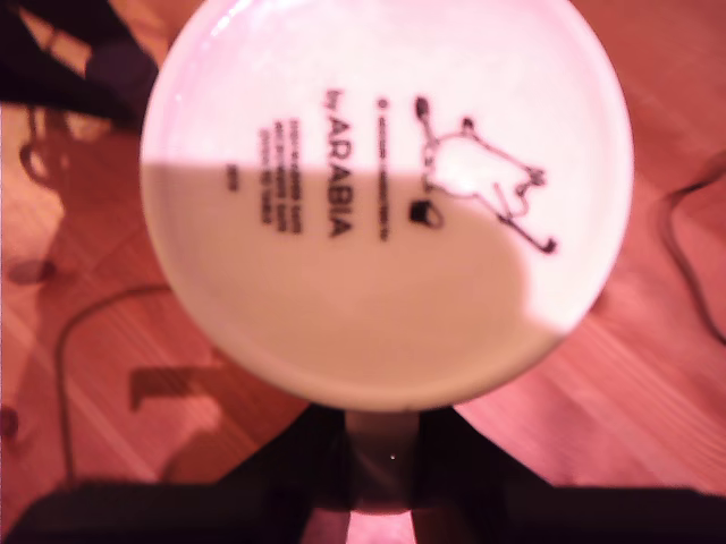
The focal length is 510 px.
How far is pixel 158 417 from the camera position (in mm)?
286

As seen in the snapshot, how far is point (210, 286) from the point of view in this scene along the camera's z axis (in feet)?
0.250

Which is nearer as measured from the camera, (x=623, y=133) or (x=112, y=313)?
(x=623, y=133)

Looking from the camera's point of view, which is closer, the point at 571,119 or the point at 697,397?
the point at 571,119

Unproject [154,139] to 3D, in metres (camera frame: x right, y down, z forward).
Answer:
(-0.032, -0.019, 0.076)

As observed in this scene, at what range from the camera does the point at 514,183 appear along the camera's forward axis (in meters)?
0.076

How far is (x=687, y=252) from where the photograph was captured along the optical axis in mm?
326

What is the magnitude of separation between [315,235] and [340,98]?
21 millimetres

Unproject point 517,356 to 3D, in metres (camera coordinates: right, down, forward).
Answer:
(0.022, 0.012, 0.076)

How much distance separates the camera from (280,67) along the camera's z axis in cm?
7.6

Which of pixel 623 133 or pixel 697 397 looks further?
pixel 697 397

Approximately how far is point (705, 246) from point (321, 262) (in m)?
0.332

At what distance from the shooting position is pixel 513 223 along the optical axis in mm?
76

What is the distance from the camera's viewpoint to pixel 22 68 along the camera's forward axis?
235mm

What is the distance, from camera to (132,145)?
33.2 cm

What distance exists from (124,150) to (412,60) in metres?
0.306

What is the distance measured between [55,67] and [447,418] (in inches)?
10.22

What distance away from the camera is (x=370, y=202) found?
0.077 metres

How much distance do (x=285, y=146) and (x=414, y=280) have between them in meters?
0.028

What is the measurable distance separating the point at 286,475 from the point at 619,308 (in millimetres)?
285

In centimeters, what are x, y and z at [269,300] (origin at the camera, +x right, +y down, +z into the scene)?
(-1.5, 0.4, 7.6)
